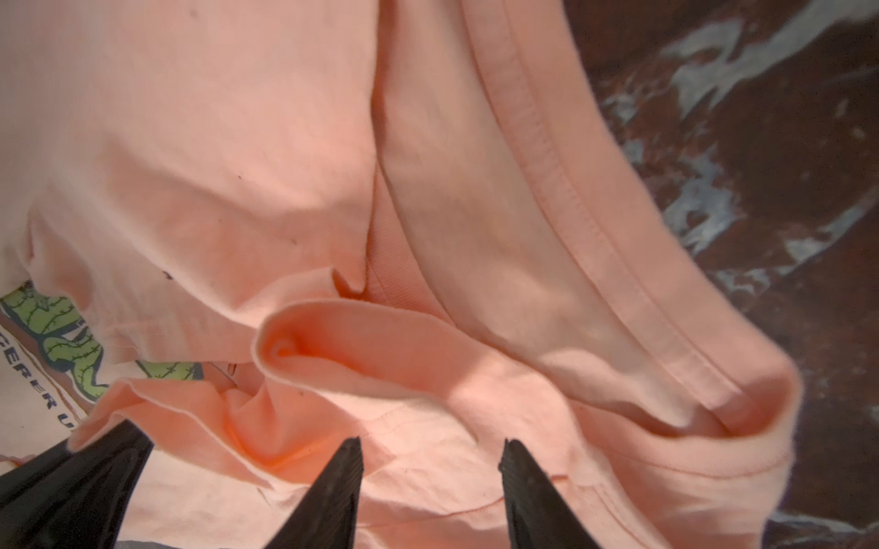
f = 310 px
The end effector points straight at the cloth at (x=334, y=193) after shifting 31 millimeters to the left and 63 millimeters up.
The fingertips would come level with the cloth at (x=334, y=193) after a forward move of 47 millimeters.
